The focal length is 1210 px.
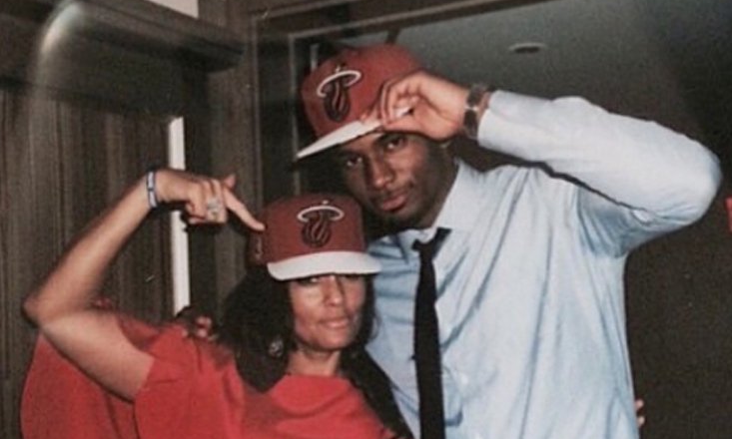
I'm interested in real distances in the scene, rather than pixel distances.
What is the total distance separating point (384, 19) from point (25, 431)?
0.62 m

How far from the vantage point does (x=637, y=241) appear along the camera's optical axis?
4.24ft

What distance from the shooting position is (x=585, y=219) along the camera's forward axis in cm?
131

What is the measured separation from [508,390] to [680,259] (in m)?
0.24

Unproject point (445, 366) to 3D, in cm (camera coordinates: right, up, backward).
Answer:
(9, -17, -136)

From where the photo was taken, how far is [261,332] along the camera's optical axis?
141 cm

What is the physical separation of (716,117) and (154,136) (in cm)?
65

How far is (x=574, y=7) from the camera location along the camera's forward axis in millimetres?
1324

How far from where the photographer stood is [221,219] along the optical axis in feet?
4.72

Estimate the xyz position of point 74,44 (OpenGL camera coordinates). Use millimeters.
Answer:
(-336, 202, -1395)

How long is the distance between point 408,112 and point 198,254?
303 millimetres

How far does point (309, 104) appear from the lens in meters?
1.42

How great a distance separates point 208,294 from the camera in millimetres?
1444

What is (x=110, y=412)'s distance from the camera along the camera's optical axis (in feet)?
4.56

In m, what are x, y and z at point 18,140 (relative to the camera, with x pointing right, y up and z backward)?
(-0.39, 0.09, -1.37)

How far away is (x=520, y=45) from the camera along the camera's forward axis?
4.37 ft

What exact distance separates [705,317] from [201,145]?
0.62 metres

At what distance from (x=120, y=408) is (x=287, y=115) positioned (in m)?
0.39
